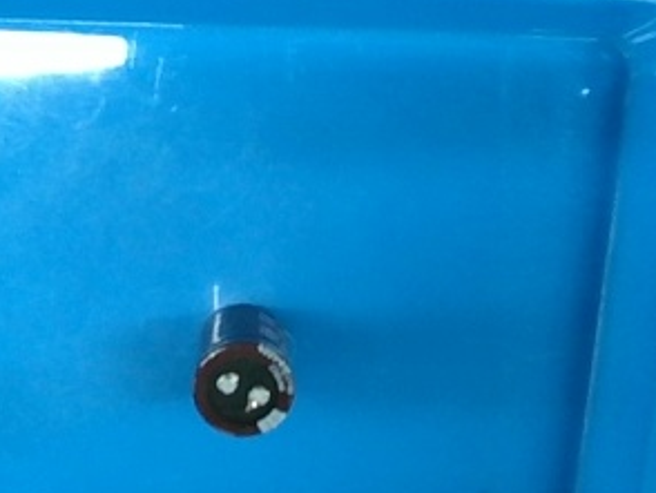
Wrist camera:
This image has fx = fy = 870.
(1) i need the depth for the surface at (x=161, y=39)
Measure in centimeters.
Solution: Somewhere near 27.8 centimeters.
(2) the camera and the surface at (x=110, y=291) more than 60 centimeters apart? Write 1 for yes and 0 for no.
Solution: 0
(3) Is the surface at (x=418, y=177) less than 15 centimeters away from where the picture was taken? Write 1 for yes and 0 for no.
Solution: 0
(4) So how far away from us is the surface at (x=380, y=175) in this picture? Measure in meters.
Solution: I'd say 0.295 meters.
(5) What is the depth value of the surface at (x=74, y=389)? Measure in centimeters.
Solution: The depth is 29.8 centimeters.
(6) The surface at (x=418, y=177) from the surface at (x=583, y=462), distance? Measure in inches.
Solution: roughly 4.8 inches
